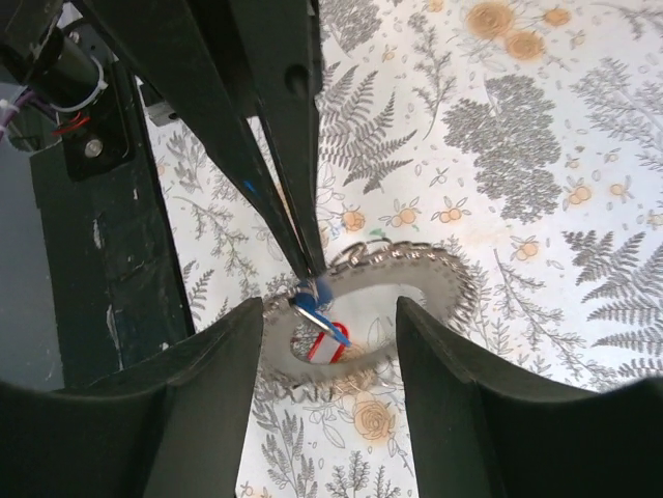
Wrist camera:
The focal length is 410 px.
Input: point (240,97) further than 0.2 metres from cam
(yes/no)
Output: no
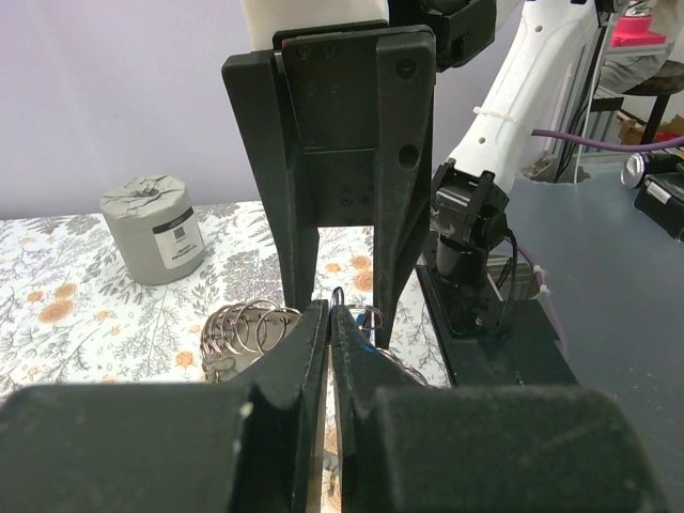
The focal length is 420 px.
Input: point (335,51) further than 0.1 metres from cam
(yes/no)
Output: yes
